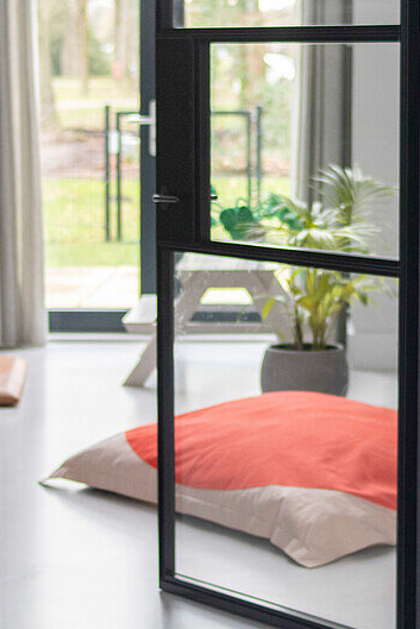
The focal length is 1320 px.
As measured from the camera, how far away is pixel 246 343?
3.32 m

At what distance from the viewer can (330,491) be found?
3249 millimetres

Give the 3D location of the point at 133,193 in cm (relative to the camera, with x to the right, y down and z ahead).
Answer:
(-40, -64, 695)

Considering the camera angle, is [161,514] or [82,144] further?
[82,144]

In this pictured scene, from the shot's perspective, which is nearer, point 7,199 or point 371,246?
point 371,246

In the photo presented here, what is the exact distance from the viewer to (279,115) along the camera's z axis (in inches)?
124

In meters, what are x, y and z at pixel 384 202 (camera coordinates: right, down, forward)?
(0.39, -0.25, 2.96)

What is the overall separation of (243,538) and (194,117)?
42.3 inches

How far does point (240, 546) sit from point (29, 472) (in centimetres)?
136

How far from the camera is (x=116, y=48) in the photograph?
696cm

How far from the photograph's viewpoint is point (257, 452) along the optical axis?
3369 mm

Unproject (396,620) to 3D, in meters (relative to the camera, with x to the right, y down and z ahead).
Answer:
(0.41, 0.68, 2.94)

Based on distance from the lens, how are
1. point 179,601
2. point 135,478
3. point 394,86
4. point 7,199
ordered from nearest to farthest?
1. point 394,86
2. point 179,601
3. point 135,478
4. point 7,199

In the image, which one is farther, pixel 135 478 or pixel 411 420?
pixel 135 478

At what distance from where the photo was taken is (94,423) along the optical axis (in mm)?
5135

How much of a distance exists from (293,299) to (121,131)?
388 centimetres

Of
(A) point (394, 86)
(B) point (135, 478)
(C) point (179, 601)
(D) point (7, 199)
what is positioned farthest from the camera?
(D) point (7, 199)

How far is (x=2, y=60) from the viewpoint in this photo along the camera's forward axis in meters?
6.49

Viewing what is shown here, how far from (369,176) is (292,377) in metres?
0.58

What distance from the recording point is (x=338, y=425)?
10.5 ft

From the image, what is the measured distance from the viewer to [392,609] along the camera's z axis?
9.78ft

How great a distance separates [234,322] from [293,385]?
0.70 ft

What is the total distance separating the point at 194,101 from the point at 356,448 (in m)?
0.95
